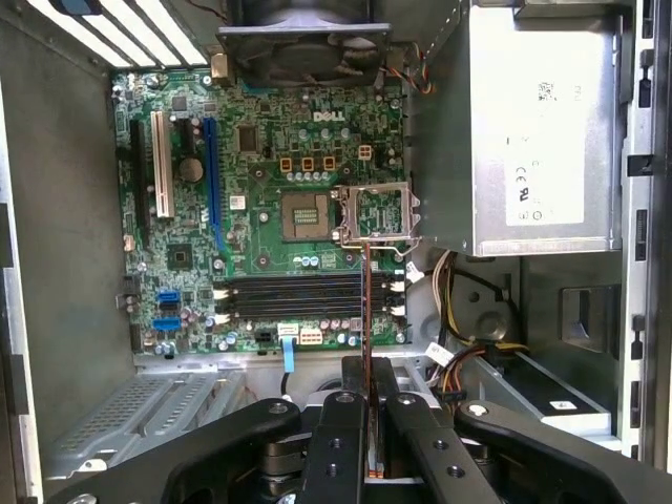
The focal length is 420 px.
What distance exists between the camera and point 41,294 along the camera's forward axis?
0.844 feet

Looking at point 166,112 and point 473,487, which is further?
point 166,112

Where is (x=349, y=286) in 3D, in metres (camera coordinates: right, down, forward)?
(0.011, 0.025, 0.363)

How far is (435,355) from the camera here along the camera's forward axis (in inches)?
13.75

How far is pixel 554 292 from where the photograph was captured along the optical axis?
1.040 feet

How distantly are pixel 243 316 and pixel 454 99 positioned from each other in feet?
0.792

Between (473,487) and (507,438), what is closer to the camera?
(473,487)

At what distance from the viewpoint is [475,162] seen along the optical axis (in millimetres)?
218

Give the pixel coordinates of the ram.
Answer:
[366, 305]

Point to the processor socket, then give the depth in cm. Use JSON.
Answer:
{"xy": [306, 215], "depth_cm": 36.0}

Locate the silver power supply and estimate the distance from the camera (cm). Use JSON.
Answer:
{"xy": [536, 138], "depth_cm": 21.8}

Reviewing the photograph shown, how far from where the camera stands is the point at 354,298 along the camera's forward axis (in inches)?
14.28

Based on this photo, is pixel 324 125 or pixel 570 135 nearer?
pixel 570 135

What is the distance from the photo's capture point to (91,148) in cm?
32.0

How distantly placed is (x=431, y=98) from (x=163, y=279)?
0.265m

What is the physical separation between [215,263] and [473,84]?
0.813ft

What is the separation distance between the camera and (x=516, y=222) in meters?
0.222

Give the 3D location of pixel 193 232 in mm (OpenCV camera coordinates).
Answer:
(-124, -21, 359)

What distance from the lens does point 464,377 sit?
358 mm

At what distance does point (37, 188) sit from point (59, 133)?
4.7cm
